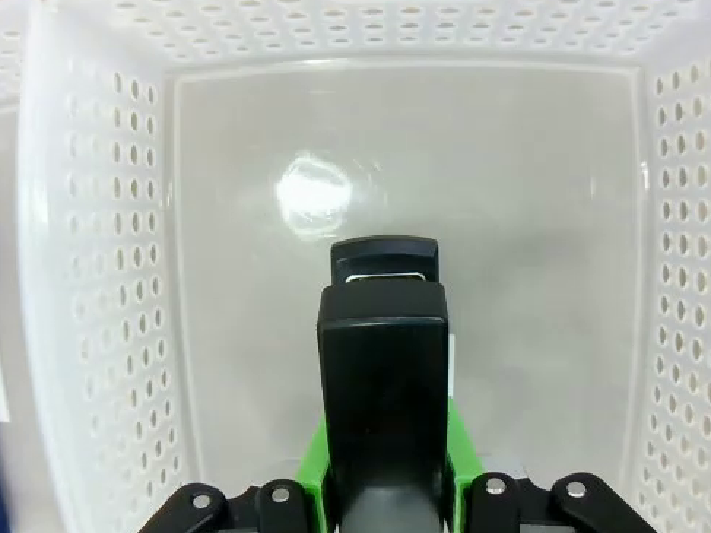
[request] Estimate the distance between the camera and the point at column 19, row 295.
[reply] about 0.208 meters
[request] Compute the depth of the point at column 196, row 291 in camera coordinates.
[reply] about 0.203 meters
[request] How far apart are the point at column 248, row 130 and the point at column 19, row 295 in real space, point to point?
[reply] about 0.130 meters
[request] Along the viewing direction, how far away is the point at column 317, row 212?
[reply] about 0.196 meters
